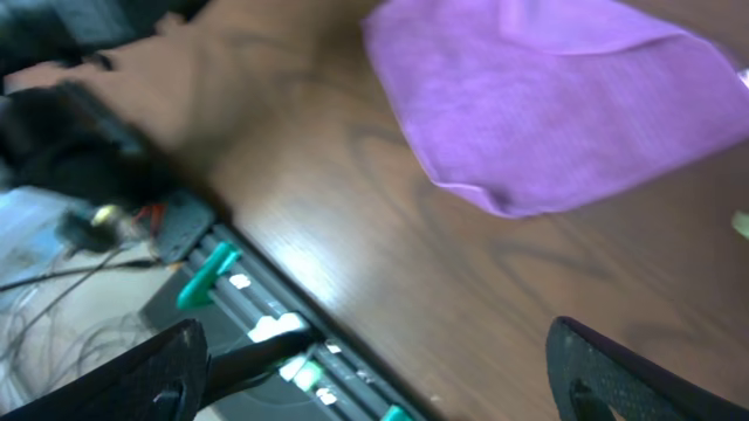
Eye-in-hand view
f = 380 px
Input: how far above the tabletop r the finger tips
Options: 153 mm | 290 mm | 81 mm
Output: 290 mm
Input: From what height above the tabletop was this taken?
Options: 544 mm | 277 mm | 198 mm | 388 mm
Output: 388 mm
